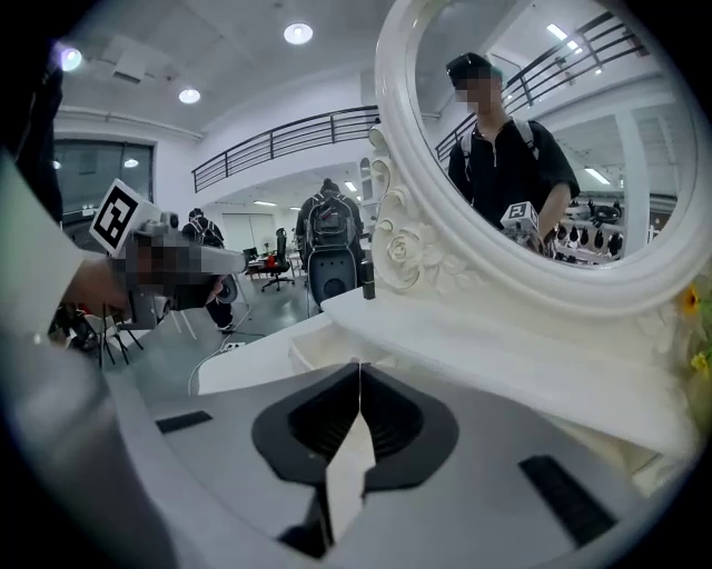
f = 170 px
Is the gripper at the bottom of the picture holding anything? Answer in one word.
Nothing
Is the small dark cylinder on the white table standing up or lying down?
It is standing upright.
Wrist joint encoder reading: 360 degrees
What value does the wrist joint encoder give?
360 degrees
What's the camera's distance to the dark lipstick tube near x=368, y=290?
32.2 centimeters
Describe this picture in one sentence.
A fisheye view from a gripper shows a white dressing table with an ornate oval mirror reflecting a person in a dark cap and shirt, with other people wearing backpacks in a large bright room behind.
